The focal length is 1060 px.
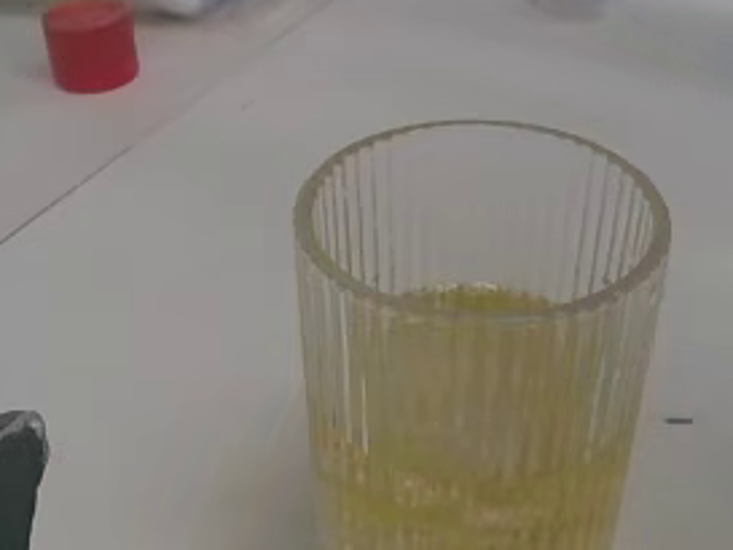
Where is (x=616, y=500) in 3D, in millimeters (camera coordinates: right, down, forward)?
(52, 47, 221)

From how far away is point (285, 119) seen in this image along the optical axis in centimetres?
42.0

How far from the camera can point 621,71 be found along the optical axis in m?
0.442

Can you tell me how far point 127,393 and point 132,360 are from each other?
0.048ft

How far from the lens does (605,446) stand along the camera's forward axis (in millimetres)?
202

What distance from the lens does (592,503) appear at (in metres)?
0.209

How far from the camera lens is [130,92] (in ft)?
1.456

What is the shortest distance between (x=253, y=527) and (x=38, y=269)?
138 mm

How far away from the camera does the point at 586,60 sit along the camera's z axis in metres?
0.451

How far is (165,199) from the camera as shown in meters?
0.375

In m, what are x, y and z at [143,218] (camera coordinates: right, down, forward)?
(-0.077, -0.019, 0.366)

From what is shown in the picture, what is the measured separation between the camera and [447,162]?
0.225m

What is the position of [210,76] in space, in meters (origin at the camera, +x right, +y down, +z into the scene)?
(-0.067, -0.084, 0.454)

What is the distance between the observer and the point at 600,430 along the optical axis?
0.198 metres

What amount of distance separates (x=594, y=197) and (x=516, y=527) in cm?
6.6

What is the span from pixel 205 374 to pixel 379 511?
0.106 metres
